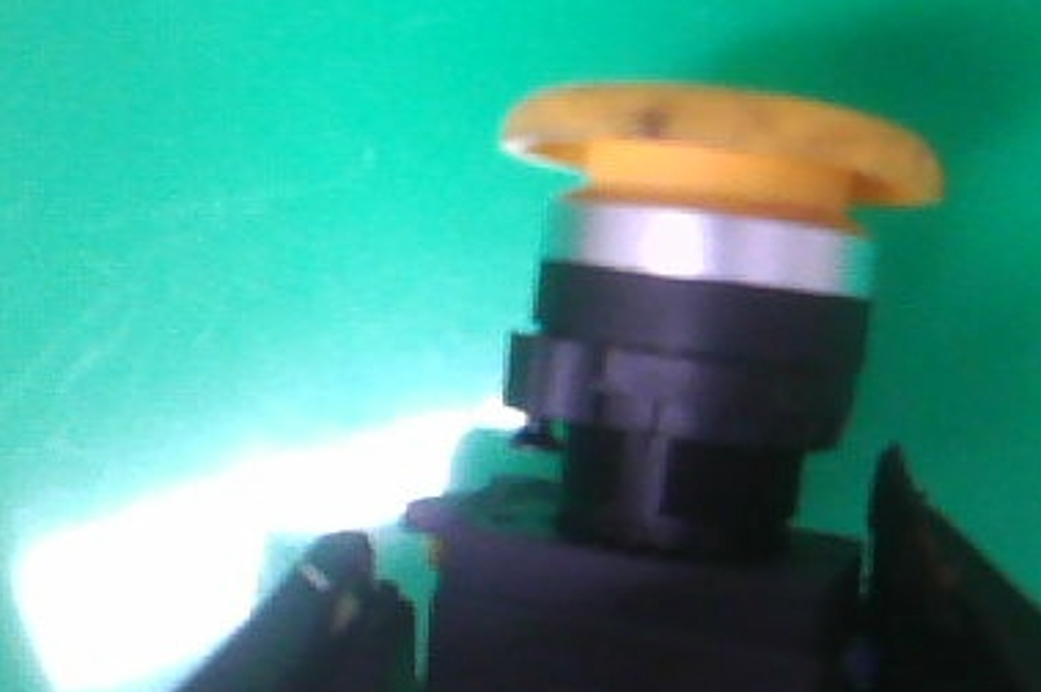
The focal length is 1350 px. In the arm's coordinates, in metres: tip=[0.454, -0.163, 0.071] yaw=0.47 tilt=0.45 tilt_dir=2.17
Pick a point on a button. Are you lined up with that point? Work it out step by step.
Button: at (731, 152)
Where the gripper would land: (640, 625)
Gap right in the picture: about 0.009 m
Gap up in the picture: about 0.038 m
Picture right, in the arm's axes = (cos(yaw), sin(yaw)) = (cos(0.47), sin(0.47)) = (0.892, 0.453)
Picture up, in the arm's axes = (-sin(yaw), cos(yaw)) = (-0.453, 0.892)
Move = gap right * picture right + gap up * picture up = 0.009 * (0.892, 0.453) + 0.038 * (-0.453, 0.892) = (-0.009, 0.038) m
Target = tip + move = (0.454, -0.163) + (-0.009, 0.038) = (0.445, -0.125) m
Length of the move = sqrt((-0.009)^2 + 0.038^2) = 0.039 m
Lined up (within 0.02 m)? 0.039 >= 0.02, so no
